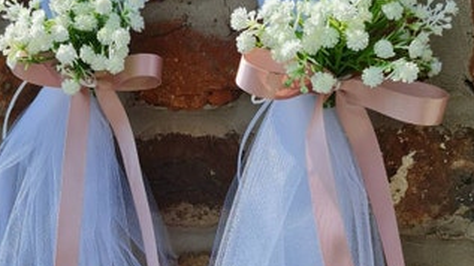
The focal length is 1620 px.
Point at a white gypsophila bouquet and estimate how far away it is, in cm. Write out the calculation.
Pixel: (350, 27)
Edge pixels: (237, 42), (455, 12)
Apparent size = sqrt((455 - 237)^2 + (42 - 12)^2) = 220 px
Physical size: about 12.4 cm
Depth = focal length * physical size / apparent size = 1620 * 12.4 / 220 = 91.3 cm
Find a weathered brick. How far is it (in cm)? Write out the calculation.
Pixel: (190, 66)
Edge pixels: (139, 35), (237, 97)
Apparent size = sqrt((237 - 139)^2 + (97 - 35)^2) = 116 px
Physical size: about 7.4 cm
Depth = focal length * physical size / apparent size = 1620 * 7.4 / 116 = 103.3 cm
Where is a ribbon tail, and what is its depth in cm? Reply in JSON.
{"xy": [394, 265], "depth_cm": 91.1}
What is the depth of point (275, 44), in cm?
92.3
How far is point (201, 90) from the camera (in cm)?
102.8
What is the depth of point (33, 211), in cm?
102.1
